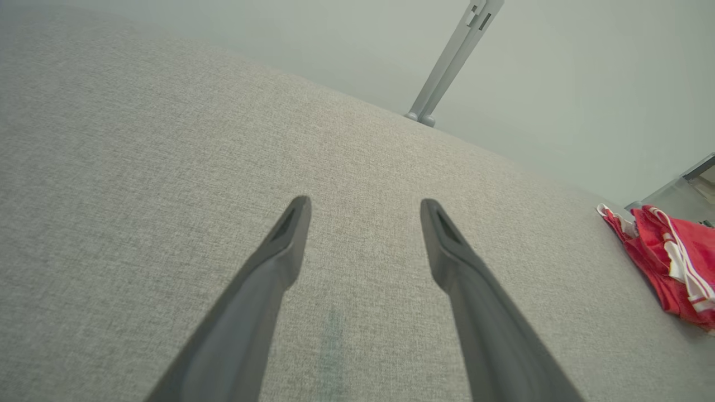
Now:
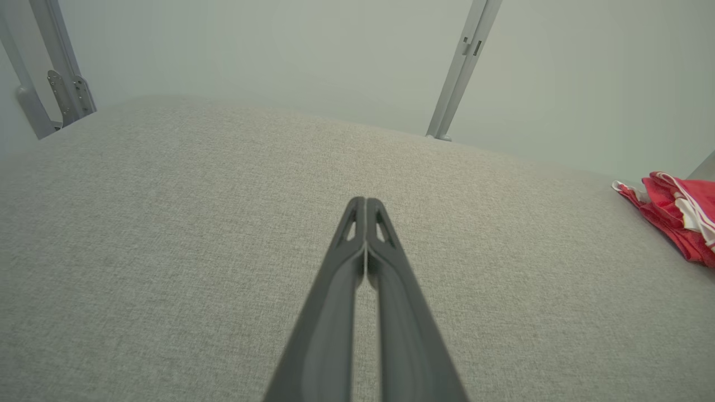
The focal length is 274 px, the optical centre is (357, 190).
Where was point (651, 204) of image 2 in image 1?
[638, 241]
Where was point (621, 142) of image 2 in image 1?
[600, 152]
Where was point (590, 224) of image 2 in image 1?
[579, 261]
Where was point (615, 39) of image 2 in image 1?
[628, 44]
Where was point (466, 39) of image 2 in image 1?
[474, 8]
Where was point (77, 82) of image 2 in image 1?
out of view
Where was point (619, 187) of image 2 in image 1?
[604, 212]
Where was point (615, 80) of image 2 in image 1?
[614, 88]
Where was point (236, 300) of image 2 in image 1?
[81, 389]
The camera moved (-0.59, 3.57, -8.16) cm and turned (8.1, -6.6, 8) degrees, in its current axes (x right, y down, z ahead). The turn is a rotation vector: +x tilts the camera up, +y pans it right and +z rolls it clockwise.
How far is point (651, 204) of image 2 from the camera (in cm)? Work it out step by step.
Match in image 1: (638, 241)
Lens distortion: too large to triangulate
Depth by eye ≈ 36.6 cm
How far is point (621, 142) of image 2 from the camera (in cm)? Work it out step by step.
Match in image 1: (600, 152)
Lens distortion: too large to triangulate
Depth by eye ≈ 81.2 cm
